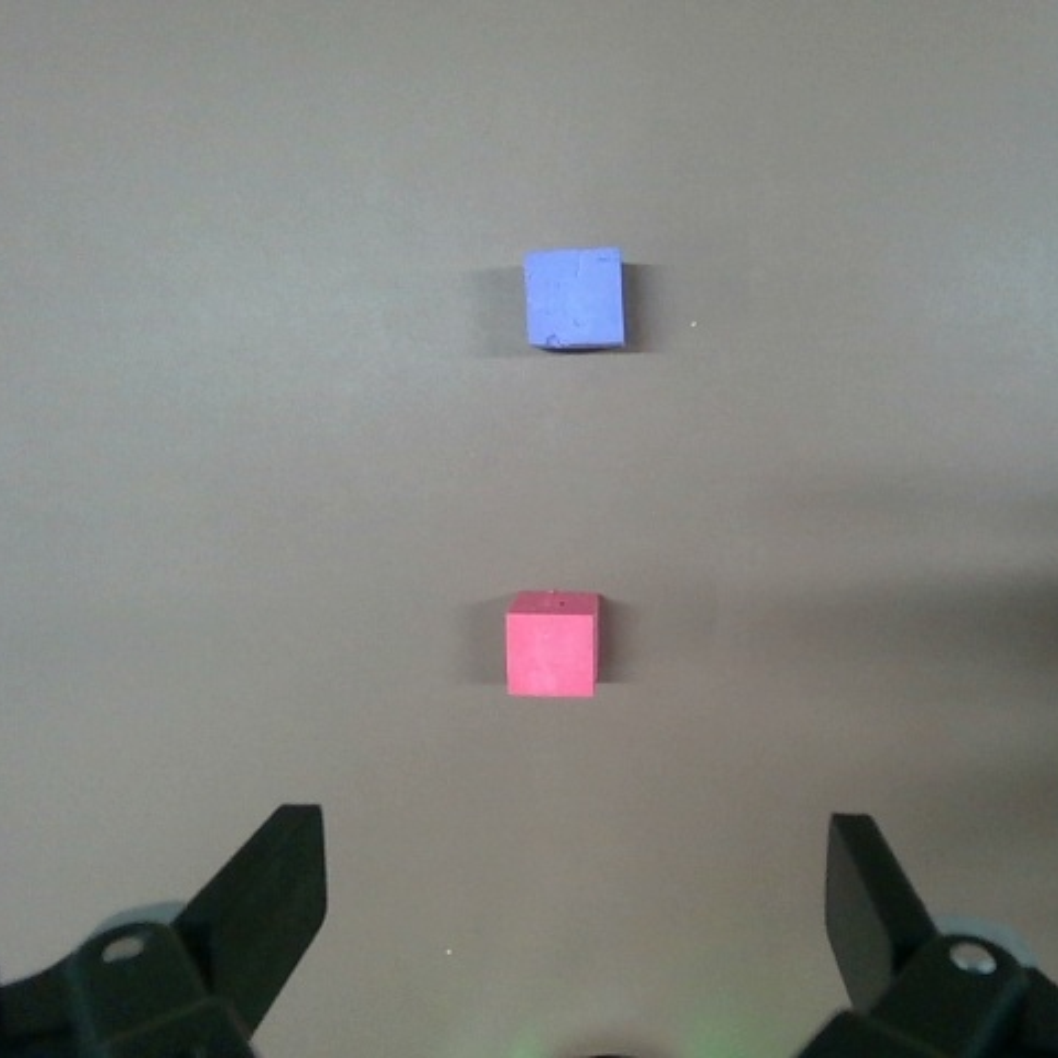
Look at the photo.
Q1. How wide is the purple cube at 576,296 from the gripper's point of view in millimeters? A rough figure will do. Return JSON.
A1. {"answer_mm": 65}

Q2. I need the width of the red cube at 554,642. (in millimeters) A rough figure will do. Return JSON.
A2. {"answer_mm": 65}

